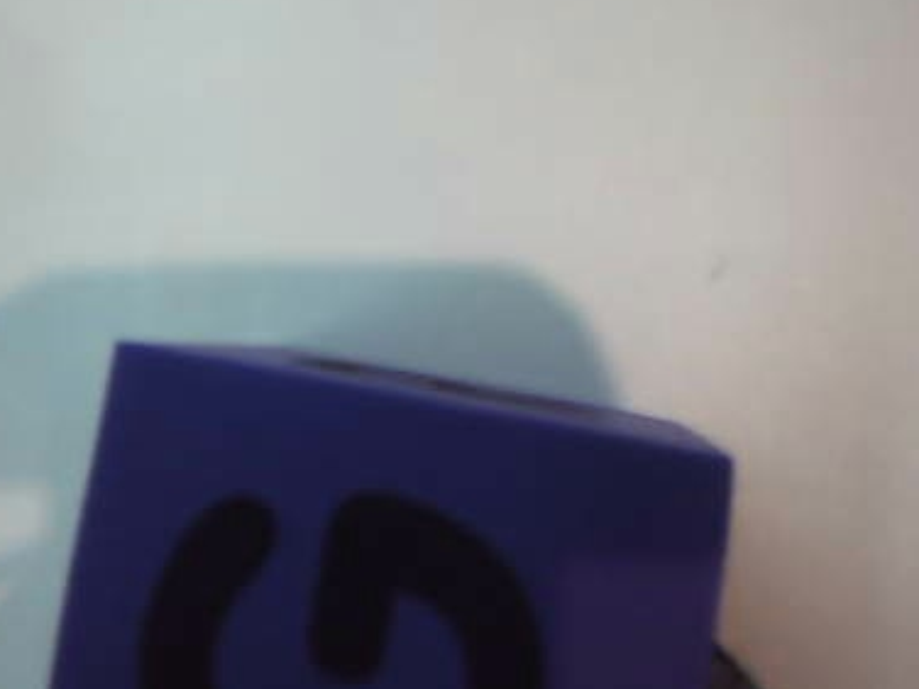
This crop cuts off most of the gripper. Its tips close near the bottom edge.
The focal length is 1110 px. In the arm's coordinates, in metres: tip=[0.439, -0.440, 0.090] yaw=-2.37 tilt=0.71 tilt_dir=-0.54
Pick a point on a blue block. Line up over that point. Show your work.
Blue block: pixel (358, 582)
Where the gripper would land: (311, 662)
Error right in the picture ≈ 0.006 m
Error up in the picture ≈ 0.008 m
Picture right, in the arm's axes = (cos(yaw), sin(yaw)) = (cos(-2.37), sin(-2.37)) = (-0.717, -0.697)
Picture up, in the arm's axes = (-sin(yaw), cos(yaw)) = (0.697, -0.717)
Move = error right × picture right + error up × picture up = 0.006 × (-0.717, -0.697) + 0.008 × (0.697, -0.717) = (0.001, -0.010) m
Goal = tip + move = (0.439, -0.440) + (0.001, -0.010) = (0.440, -0.450) m
Distance to move = √(0.001² + (-0.010)²) = 0.010 m
Lined up already (within 0.02 m)? 0.010 < 0.02, so yes
